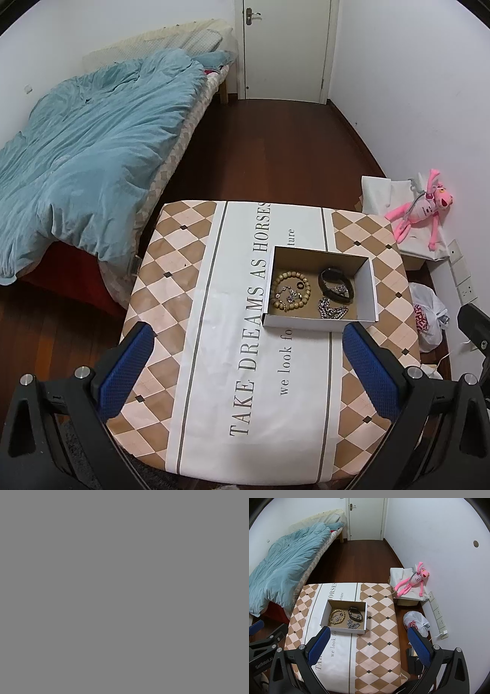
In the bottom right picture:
**Question:** I'm checking: the black watch located at (355, 615) further than 50 centimeters from the camera?
**Answer:** no

**Question:** I'm checking: the open cardboard box located at (324, 612) further than 20 centimeters from the camera?
**Answer:** yes

**Question:** I'm checking: point (413, 536) further than 35 centimeters from the camera?
**Answer:** yes

**Question:** I'm checking: point (353, 645) further than 70 centimeters from the camera?
**Answer:** no

**Question:** I'm checking: point (361, 581) further than 66 centimeters from the camera?
**Answer:** yes

